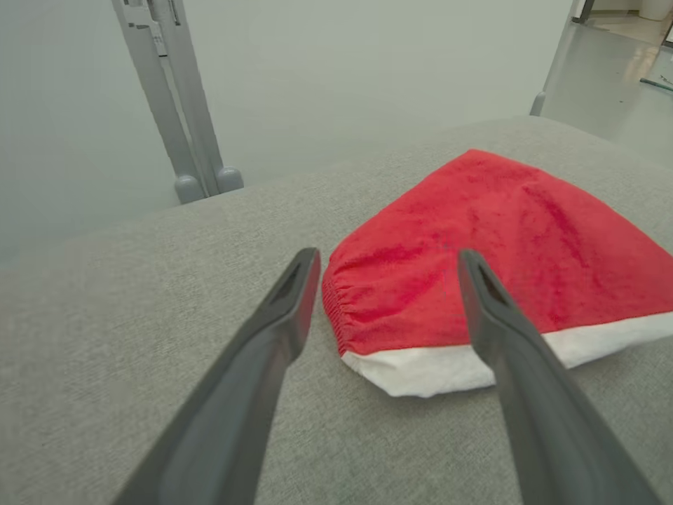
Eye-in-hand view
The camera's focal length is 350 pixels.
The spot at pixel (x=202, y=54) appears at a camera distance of 50.3 centimeters.
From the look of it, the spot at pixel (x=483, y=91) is 79.8 centimeters from the camera.
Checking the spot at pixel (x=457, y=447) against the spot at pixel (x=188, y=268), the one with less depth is the spot at pixel (x=457, y=447).
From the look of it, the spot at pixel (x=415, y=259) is 21.2 centimeters from the camera.
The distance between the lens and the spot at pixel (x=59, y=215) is 55.3 centimeters.
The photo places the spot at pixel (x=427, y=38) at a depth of 64.4 centimeters.
